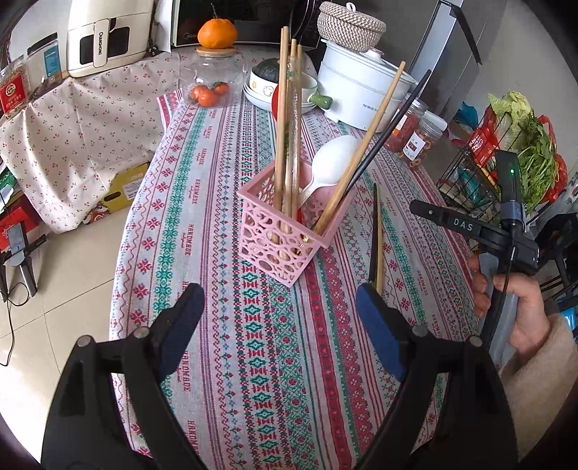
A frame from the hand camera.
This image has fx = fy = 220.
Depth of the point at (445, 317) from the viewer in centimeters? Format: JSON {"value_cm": 23.5}
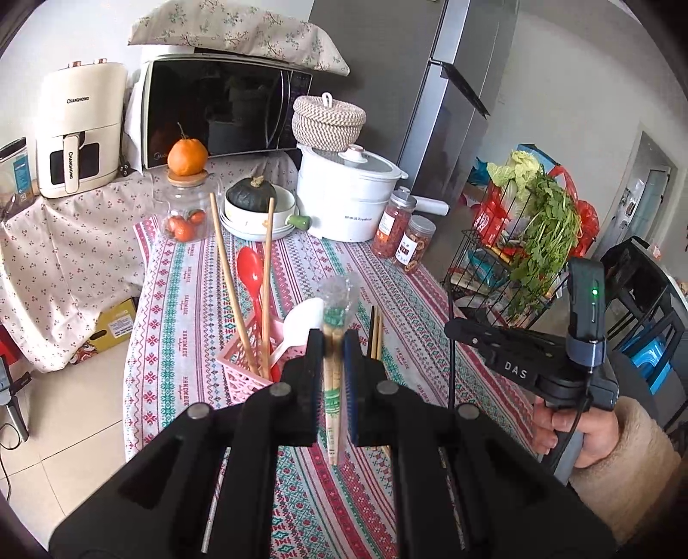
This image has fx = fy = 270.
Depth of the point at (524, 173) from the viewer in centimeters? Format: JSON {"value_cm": 40.9}
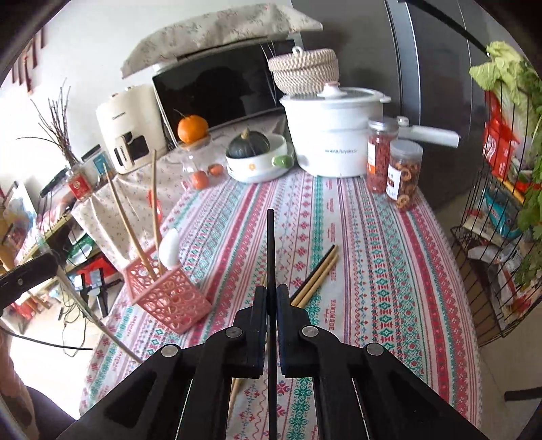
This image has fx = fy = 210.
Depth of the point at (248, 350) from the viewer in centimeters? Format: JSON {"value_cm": 7.2}
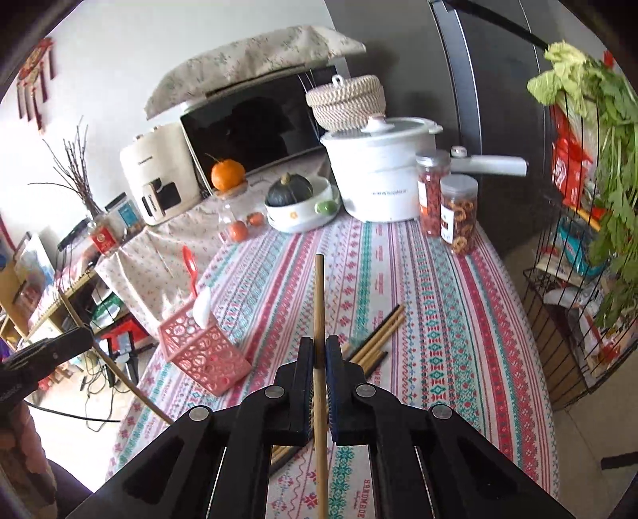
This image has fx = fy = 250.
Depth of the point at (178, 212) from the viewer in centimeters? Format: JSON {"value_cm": 64.7}
